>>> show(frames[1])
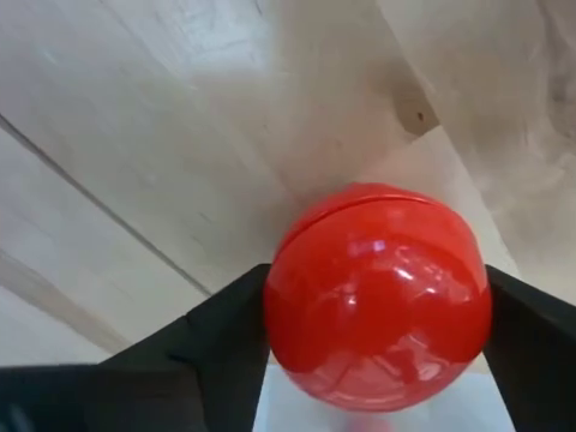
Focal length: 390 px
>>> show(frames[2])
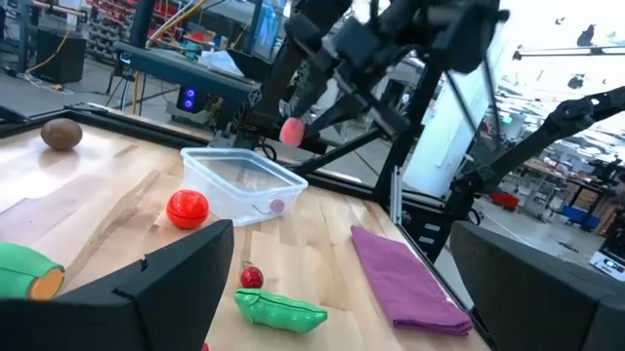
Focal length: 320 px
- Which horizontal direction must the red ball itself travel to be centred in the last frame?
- Right.
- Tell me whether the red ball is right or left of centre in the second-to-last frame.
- Right.
